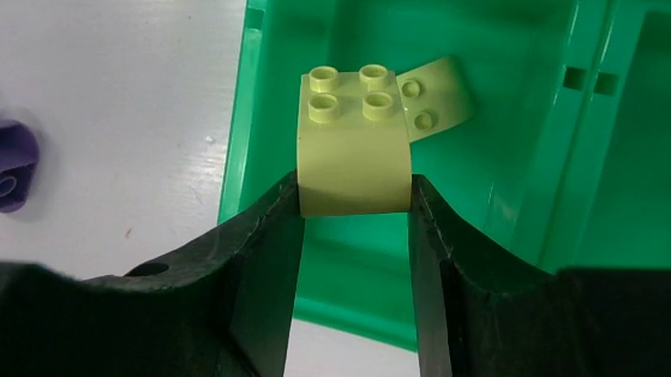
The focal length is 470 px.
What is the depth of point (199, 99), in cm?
25.9
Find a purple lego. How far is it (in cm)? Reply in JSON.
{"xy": [7, 142], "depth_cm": 27.2}
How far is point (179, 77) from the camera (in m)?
0.259
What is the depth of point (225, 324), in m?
0.070
